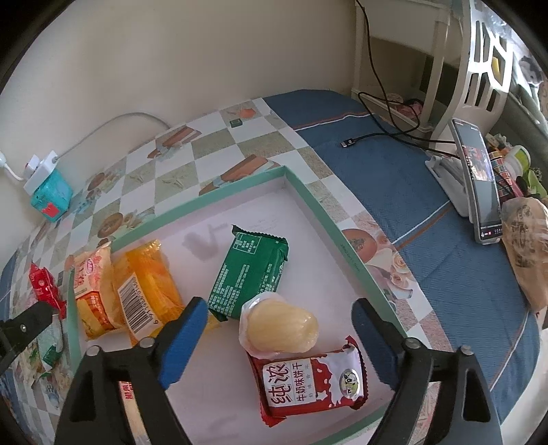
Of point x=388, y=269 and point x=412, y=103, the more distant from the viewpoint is point x=412, y=103.
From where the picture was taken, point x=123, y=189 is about 10.5 inches away.
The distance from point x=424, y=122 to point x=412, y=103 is 8.7 inches.
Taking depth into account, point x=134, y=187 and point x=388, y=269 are 13.9 inches apart.
